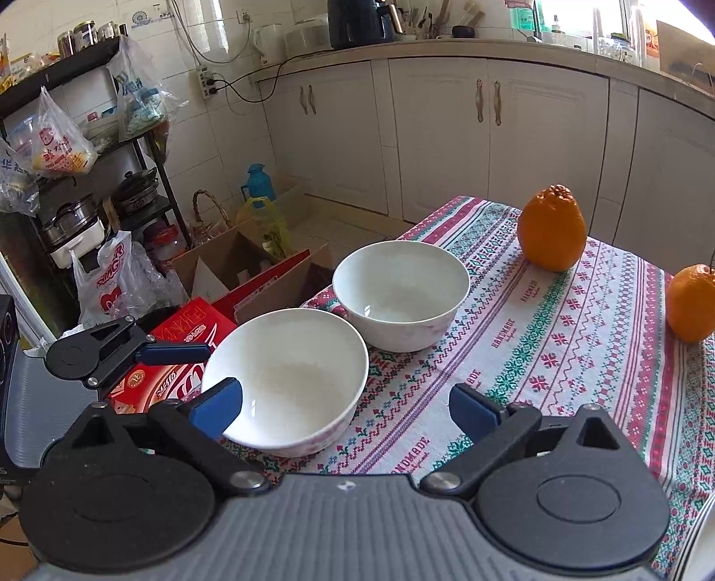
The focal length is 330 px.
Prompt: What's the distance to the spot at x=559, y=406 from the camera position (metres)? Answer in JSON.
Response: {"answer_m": 0.207}

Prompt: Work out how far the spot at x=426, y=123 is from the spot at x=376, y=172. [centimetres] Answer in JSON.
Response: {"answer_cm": 35.3}

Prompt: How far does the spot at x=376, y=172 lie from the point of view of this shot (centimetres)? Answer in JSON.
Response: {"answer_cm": 132.4}

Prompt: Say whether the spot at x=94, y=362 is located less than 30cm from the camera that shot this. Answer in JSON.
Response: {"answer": true}

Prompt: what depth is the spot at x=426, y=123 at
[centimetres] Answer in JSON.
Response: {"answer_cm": 101.5}

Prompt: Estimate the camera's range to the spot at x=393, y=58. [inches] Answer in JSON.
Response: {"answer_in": 36.2}

